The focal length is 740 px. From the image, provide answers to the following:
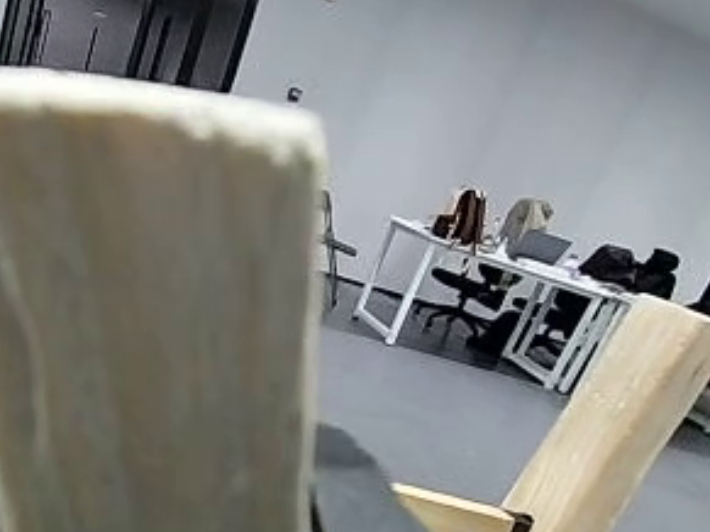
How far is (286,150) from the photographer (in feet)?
0.174

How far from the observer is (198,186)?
0.170 ft

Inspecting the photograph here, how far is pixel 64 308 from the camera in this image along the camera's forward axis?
0.051 metres

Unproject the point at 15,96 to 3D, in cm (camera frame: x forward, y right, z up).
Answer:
(4.8, -2.2, 1.1)

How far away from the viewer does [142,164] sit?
0.051 metres

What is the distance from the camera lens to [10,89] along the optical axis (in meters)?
0.048

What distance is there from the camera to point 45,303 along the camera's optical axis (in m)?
0.051

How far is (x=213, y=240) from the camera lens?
5.3 centimetres

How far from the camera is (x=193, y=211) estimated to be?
0.052 metres

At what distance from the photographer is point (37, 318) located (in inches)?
2.00
